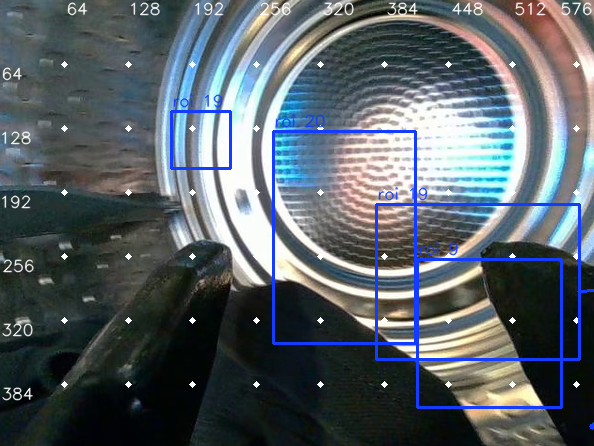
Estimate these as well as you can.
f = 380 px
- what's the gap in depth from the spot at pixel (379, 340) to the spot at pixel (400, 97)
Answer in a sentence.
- Subtracting the depth of the spot at pixel (379, 340) from that of the spot at pixel (400, 97) gives 34.1 cm.
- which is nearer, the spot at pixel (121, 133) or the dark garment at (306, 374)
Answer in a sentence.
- Comparing the spot at pixel (121, 133) with the dark garment at (306, 374), the nearer to the camera is the dark garment at (306, 374).
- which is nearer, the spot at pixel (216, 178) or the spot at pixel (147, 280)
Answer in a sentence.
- The spot at pixel (216, 178) and the spot at pixel (147, 280) differ in depth, and the closer of them is the spot at pixel (147, 280).
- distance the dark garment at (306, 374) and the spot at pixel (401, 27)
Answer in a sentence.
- Between the dark garment at (306, 374) and the spot at pixel (401, 27), the distance is 46.3 cm.
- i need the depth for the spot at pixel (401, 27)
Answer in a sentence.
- The depth at the spot at pixel (401, 27) is 45.0 cm.
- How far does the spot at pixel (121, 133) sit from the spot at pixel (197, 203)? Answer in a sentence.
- Taking depth into account, the spot at pixel (197, 203) and the spot at pixel (121, 133) are 12.7 cm apart.
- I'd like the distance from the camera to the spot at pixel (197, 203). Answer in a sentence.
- The spot at pixel (197, 203) lies at roughly 50.6 cm from the camera.
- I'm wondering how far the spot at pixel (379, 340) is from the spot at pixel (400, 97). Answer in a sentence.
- The spot at pixel (400, 97) and the spot at pixel (379, 340) sit about 40.1 cm from each other.
